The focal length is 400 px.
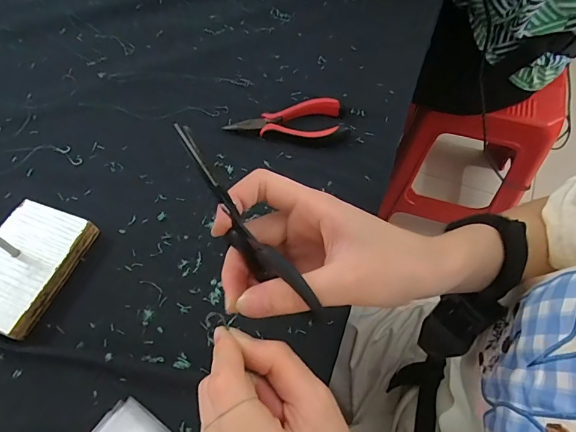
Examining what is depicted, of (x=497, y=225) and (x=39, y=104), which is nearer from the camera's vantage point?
(x=497, y=225)

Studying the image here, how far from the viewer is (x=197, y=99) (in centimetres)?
41.4

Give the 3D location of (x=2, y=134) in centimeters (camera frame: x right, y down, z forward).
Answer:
(-28.7, -8.3, 40.2)

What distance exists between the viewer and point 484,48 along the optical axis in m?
0.635

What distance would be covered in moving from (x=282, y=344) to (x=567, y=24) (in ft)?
2.085

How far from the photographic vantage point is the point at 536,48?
0.594m

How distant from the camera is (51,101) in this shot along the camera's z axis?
422mm

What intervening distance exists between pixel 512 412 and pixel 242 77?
375mm

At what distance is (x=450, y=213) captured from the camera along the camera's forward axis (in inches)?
39.50

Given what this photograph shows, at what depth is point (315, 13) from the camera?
18.85 inches

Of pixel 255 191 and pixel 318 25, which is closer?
pixel 255 191

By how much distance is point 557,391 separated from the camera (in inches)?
7.68

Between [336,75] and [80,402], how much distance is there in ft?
1.219

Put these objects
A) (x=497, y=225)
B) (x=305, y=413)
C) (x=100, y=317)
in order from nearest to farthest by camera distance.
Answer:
(x=305, y=413) < (x=497, y=225) < (x=100, y=317)

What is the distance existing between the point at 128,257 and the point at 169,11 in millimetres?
321

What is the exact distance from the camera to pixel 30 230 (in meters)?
0.329

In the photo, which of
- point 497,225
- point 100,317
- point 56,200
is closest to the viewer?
point 497,225

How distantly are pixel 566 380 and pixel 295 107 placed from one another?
29.9 cm

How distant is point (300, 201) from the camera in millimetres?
207

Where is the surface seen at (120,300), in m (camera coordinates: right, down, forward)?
(-0.133, 0.067, 0.316)

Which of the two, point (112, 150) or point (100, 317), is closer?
point (100, 317)

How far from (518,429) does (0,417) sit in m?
0.331

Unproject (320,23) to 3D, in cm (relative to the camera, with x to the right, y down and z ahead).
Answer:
(3.8, -22.6, 46.7)
